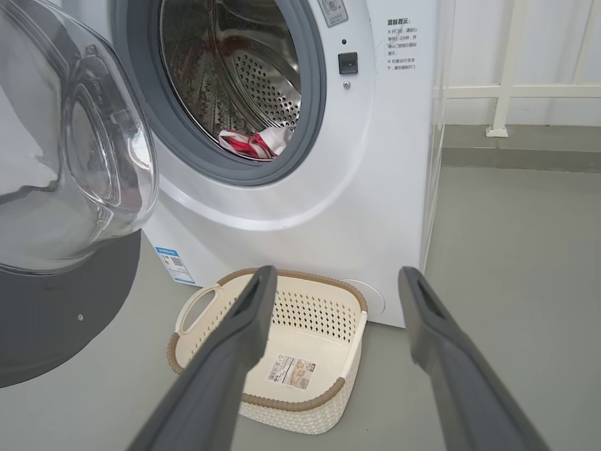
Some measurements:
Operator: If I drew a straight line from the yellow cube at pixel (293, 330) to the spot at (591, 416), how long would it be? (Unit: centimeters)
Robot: No yellow cube in view, so I can't say.
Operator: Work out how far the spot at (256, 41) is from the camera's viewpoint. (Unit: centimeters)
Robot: I'd estimate 67.8 cm.
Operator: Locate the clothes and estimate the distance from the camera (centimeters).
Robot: (251, 143), 56.9 cm
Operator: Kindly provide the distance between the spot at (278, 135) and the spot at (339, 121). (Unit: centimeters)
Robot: I get 16.8 cm.
